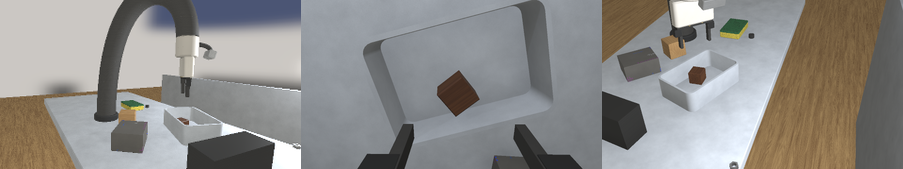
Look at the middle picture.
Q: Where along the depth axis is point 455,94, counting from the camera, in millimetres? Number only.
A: 208
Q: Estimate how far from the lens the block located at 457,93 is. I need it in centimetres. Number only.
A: 20.8
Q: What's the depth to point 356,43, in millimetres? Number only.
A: 223
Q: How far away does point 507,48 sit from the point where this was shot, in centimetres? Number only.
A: 23.1
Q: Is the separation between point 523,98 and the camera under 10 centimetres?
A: No
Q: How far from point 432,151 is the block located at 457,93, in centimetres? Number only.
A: 11.4
